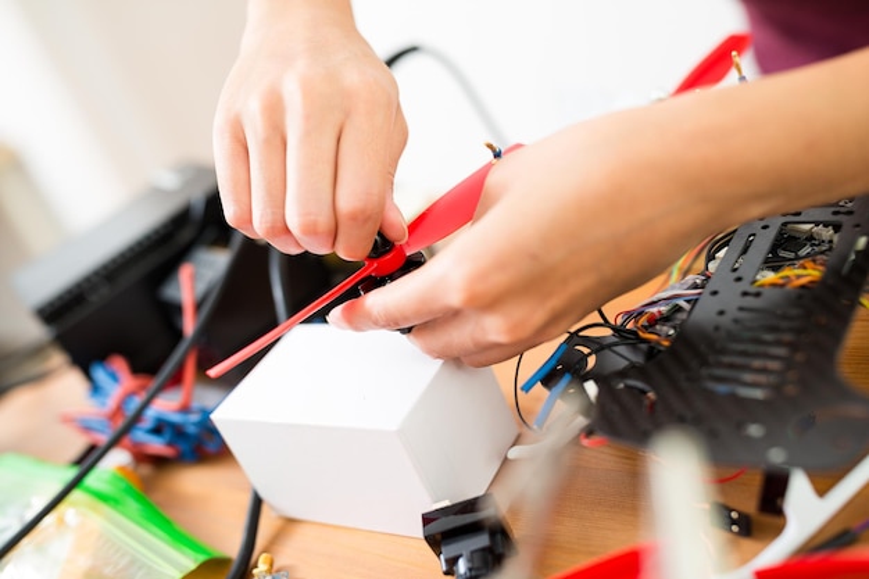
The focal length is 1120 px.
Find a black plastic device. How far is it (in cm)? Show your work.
Pixel: (143, 282)
Opposite edges: (18, 293), (324, 260)
Size in the image = √((324 - 18)² + (293 - 260)²) = 308 px
Real size ≈ 19.0 cm
Depth = focal length × real size / size in the image = 1120 × 19.0 / 308 = 69.1 cm
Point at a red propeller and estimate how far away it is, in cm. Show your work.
Pixel: (386, 261)
Opposite edges: (208, 375), (519, 145)
Size in the image = √((519 - 208)² + (375 - 145)²) = 387 px
Real size ≈ 15.8 cm
Depth = focal length × real size / size in the image = 1120 × 15.8 / 387 = 45.7 cm
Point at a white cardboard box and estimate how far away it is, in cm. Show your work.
Pixel: (365, 429)
Opposite edges: (213, 418), (512, 440)
Size in the image = √((512 - 213)² + (440 - 418)²) = 300 px
Real size ≈ 12.5 cm
Depth = focal length × real size / size in the image = 1120 × 12.5 / 300 = 46.7 cm
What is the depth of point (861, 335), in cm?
46.6
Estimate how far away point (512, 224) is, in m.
0.384
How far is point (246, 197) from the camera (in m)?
0.463
